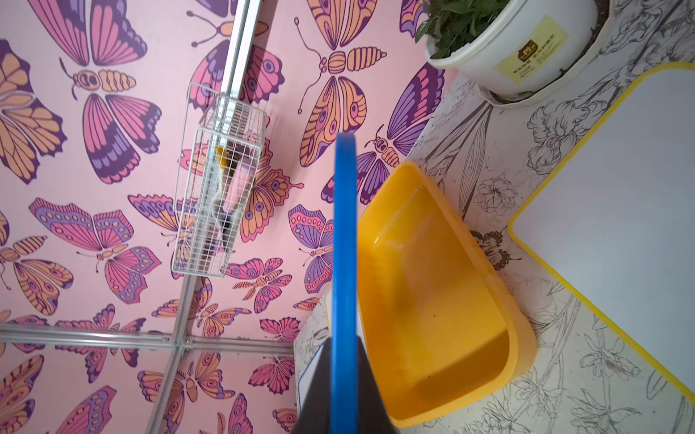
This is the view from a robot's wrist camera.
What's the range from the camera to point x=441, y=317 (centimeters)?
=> 39.0 centimeters.
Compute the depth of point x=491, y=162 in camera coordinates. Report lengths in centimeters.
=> 38.4 centimeters.
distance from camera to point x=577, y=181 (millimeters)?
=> 280 millimeters.
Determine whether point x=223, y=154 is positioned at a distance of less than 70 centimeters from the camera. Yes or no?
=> Yes.
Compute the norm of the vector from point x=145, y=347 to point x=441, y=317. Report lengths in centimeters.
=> 89.8 centimeters.
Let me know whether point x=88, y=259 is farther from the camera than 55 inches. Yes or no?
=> No.
